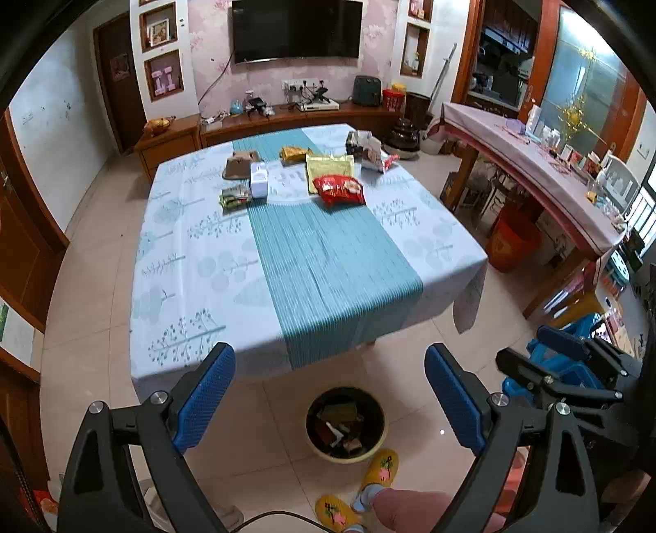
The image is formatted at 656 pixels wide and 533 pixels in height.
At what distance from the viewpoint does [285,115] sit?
1.615 meters

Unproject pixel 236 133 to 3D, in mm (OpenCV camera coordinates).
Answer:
(-660, -1054, 1543)

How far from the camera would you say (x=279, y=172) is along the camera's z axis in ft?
1.797

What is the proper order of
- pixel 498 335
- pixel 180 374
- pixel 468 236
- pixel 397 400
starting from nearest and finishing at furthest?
pixel 180 374 → pixel 468 236 → pixel 397 400 → pixel 498 335

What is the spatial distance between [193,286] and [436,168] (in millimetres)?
2202

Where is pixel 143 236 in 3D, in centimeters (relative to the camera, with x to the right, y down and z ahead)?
(-37.9, -8.5, 41.5)

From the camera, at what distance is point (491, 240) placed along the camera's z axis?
125.1 centimetres

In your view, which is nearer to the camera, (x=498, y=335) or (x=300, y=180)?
(x=300, y=180)

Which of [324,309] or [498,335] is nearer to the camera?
[324,309]

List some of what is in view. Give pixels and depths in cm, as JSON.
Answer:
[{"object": "white box", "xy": [258, 181], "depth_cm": 46.5}, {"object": "table", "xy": [197, 287], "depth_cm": 35.5}, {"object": "round bin", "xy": [345, 424], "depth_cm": 76.4}, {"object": "brown box", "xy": [241, 165], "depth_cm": 51.8}, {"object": "green wrapper", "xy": [235, 198], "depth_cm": 46.2}, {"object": "yellow packet", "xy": [329, 168], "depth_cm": 52.8}]

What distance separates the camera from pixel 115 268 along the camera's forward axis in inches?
45.56

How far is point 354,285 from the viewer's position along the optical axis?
0.372 metres

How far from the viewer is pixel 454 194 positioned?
1.371 metres

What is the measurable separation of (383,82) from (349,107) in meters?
0.543

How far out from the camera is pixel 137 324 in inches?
12.08

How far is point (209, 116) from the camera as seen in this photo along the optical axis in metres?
1.642

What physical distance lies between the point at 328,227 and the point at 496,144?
1.017 meters

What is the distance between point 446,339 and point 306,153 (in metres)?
0.924
